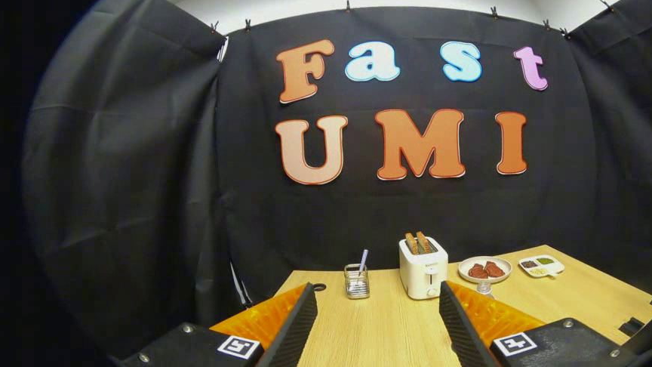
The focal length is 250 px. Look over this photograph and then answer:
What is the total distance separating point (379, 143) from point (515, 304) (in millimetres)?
791

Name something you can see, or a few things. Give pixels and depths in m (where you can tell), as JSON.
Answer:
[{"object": "toaster", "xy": [423, 268], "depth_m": 0.581}, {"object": "glass", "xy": [357, 282]}, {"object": "table", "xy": [372, 362], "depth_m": 0.368}]

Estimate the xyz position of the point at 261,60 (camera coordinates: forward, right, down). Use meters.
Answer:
(0.989, -0.328, -0.636)

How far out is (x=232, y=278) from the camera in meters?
0.95

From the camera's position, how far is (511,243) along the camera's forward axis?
32.79 inches

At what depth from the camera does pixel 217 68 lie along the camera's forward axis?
39.78 inches

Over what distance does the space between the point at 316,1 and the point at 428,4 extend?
59.0 cm

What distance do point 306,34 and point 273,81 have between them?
310 millimetres

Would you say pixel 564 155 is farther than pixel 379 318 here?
Yes

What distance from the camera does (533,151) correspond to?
80.4 centimetres

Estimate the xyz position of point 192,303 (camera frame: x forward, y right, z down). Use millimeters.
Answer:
(714, -525, 494)

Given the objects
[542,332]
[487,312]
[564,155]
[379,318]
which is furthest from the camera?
[564,155]

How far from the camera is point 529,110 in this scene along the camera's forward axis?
0.80m

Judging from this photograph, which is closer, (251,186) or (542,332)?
(542,332)

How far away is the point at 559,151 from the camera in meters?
0.77

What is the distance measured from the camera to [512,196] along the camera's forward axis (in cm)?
83.0

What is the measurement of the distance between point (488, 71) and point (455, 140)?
44.2 centimetres

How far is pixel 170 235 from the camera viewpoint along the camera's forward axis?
725mm
